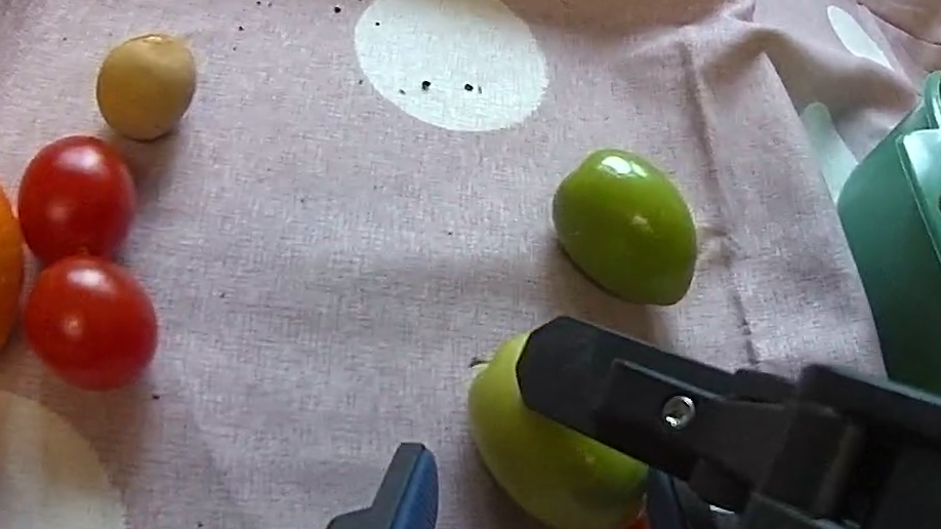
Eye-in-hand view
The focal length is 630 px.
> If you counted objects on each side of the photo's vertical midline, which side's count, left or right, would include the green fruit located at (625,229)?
right
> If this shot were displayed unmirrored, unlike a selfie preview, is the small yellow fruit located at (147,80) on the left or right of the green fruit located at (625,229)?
left
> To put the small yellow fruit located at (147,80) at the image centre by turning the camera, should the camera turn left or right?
left
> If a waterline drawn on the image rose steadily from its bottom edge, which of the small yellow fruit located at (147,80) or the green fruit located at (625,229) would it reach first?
the green fruit
